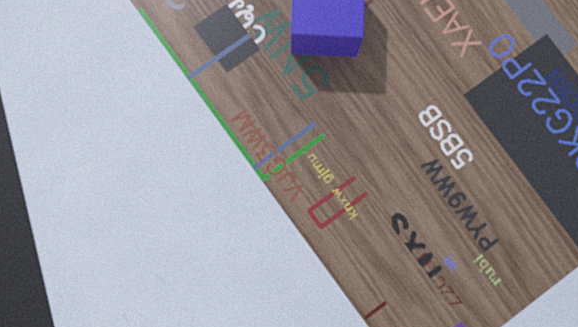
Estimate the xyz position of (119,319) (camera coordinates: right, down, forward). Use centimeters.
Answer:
(-10.5, 9.7, 40.5)

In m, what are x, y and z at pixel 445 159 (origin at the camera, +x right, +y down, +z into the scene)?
(0.102, -0.003, 0.413)

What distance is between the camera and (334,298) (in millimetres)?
405

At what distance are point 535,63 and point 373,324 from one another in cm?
20.2

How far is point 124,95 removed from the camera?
16.53 inches

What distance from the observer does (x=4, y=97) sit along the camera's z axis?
0.42m

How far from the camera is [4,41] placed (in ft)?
1.39

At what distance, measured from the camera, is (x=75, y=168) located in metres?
0.41

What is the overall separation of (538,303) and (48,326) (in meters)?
0.96

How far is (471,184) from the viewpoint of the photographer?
0.41 meters

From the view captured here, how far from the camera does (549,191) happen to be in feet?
1.35

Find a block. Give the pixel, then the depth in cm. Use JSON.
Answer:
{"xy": [327, 10], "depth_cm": 38.0}

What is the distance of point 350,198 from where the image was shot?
41.1cm
